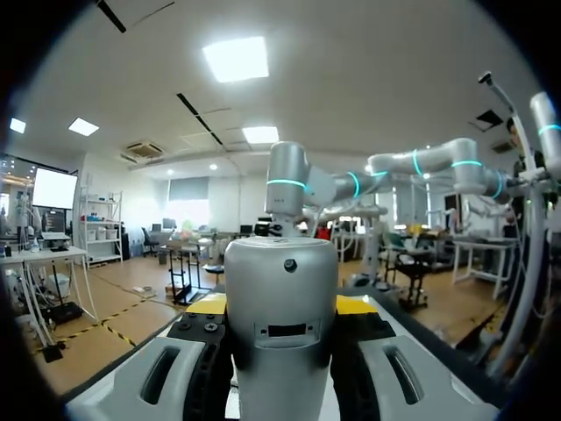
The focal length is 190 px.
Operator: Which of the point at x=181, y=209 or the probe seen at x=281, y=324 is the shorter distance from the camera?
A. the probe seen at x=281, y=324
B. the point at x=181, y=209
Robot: A
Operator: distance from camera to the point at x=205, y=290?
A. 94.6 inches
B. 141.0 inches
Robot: A
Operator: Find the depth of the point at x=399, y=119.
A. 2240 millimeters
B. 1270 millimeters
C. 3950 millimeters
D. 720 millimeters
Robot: A
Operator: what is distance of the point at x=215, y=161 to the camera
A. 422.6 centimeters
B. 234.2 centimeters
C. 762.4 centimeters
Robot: A
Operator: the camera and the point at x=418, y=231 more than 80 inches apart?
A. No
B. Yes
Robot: B
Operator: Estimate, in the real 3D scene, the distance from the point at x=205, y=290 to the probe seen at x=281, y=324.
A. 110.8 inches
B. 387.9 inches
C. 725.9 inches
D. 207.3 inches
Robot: A
